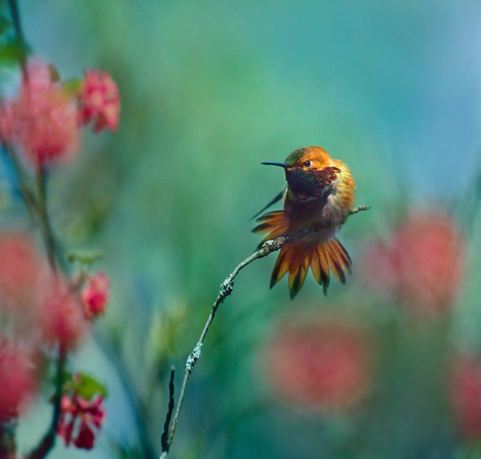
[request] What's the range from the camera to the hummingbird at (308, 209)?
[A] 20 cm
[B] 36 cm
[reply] B
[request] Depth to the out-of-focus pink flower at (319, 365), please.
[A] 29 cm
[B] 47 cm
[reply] B
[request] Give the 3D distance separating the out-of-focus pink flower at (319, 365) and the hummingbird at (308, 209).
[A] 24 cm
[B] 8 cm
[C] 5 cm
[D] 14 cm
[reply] D
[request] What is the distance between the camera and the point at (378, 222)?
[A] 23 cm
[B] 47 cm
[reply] B
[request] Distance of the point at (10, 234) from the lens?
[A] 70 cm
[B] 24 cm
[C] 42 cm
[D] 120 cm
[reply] C
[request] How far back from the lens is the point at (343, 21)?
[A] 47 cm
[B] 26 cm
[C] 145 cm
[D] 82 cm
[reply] A
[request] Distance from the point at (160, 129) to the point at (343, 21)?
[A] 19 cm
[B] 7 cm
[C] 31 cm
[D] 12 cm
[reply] D
